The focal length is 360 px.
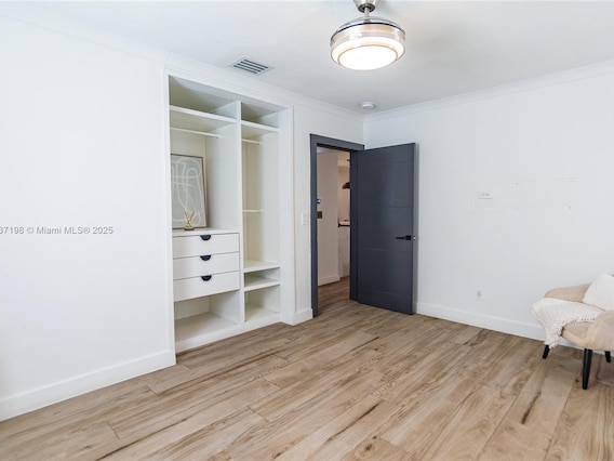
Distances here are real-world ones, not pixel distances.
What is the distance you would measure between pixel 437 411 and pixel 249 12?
2795mm

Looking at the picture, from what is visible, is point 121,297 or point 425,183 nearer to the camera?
point 121,297

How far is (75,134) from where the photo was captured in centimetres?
247

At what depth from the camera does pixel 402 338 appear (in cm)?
350

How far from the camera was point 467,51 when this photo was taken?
2730 millimetres

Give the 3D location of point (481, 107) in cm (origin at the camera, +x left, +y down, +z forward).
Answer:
(-185, -130, 369)

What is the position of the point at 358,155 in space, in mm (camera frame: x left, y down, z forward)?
(-677, -986, 4638)

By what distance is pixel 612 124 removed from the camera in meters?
2.94

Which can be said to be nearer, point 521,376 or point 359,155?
point 521,376

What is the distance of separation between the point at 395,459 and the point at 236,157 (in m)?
2.83

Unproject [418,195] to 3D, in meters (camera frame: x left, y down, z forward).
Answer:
(-1.37, -0.43, 4.28)

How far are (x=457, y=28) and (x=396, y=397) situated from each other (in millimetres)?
2554

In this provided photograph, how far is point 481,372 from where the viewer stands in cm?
275

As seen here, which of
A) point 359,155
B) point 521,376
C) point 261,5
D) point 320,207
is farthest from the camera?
point 320,207

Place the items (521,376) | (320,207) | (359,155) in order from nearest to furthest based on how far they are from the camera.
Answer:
(521,376), (359,155), (320,207)

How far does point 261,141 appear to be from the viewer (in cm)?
414

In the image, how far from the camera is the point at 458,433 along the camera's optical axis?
79.5 inches

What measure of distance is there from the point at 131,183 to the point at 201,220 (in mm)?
1206

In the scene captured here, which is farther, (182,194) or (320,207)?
(320,207)

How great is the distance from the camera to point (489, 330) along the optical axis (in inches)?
145

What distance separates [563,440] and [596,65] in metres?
2.96

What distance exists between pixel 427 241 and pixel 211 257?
8.20 ft

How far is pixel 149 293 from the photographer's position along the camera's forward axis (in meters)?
2.84
